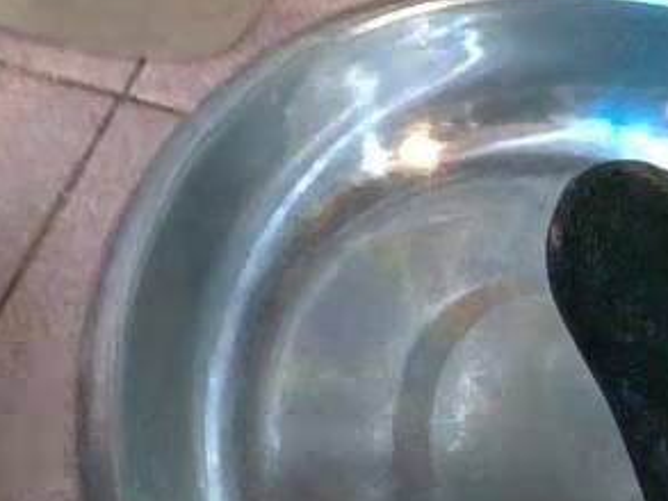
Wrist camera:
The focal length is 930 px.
Operator: Distance from camera to point x=479, y=87: does it exceed 0.08 meters? Reply YES or NO.
Robot: YES
Operator: What distance separates point x=650, y=319 from the camera? Report lengths in m. A rough figure will do.
Robot: about 0.09 meters
Operator: Would you say point x=660, y=133 sits under 0.4 meters away from the camera? Reply YES or NO.
Robot: YES
Operator: From where this photo was taken, how far away is point x=500, y=160? Report lengths in m. A rough figure will do.
Robot: about 0.19 meters
Operator: Find the distance between point x=550, y=35 and the camera. Report lengths in m. A rough figure will do.
Robot: about 0.18 meters
Operator: What depth does the camera see point x=637, y=37 at? Report lengths in m. A rough figure will do.
Robot: about 0.18 meters
